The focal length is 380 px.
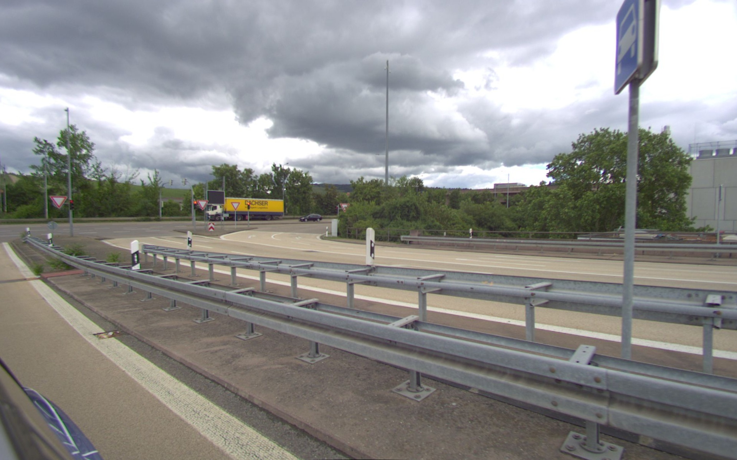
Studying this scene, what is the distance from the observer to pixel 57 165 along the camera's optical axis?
56.5m

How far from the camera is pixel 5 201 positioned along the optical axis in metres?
65.3

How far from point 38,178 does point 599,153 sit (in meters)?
75.8

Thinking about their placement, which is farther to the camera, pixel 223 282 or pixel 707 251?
pixel 707 251

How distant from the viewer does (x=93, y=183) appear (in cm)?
5913

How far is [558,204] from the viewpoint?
45.6 meters

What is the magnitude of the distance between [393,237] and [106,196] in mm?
51737

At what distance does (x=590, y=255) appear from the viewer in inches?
710

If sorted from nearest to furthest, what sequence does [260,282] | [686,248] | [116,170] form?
[260,282], [686,248], [116,170]

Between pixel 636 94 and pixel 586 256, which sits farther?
pixel 586 256

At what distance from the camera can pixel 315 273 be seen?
6962 millimetres

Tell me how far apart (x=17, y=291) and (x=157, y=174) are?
63745mm

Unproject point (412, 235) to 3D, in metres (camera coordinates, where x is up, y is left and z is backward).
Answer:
(-0.51, -3.61, -27.74)

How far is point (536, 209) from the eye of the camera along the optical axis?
2004 inches

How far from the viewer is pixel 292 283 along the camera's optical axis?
9.07 metres

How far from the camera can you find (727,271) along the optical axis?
1117 centimetres

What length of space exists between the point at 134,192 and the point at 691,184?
91465 mm

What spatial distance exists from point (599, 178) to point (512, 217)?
28453 millimetres

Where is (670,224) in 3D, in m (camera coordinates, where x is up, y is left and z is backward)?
(0.51, -34.45, -42.82)

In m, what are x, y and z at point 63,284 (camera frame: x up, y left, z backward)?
(-1.43, 7.90, -10.09)

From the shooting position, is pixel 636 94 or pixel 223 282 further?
pixel 223 282

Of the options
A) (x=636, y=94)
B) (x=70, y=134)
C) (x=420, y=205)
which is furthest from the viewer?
(x=70, y=134)

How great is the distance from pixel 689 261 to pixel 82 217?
71221mm
